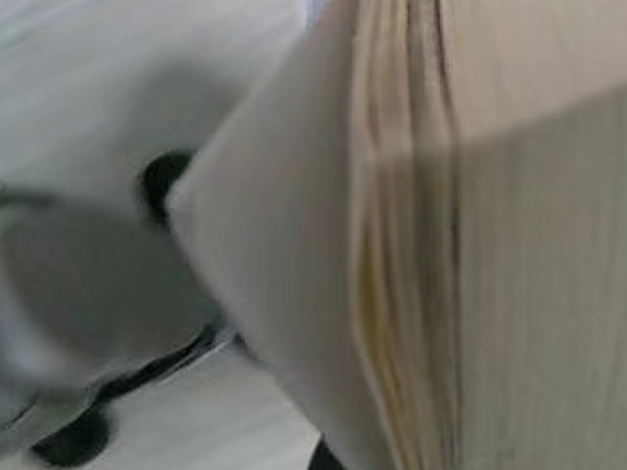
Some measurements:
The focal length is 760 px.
When you look at this photo, can you tell me which of the two, the surface at (102,96) or the surface at (27,392), is positioned farther away from the camera that took it?
[A] the surface at (102,96)
[B] the surface at (27,392)
A
If I'm looking through this camera, how far away is the surface at (249,424)?
[A] 177 inches
[B] 51 inches
[C] 28 inches
[D] 95 inches
C
camera to the surface at (476,467) distance pls
[A] 2 inches
[B] 1 inch
A
Identify the one closer to the camera: the surface at (98,336) or the surface at (60,85).
[A] the surface at (60,85)
[B] the surface at (98,336)
B
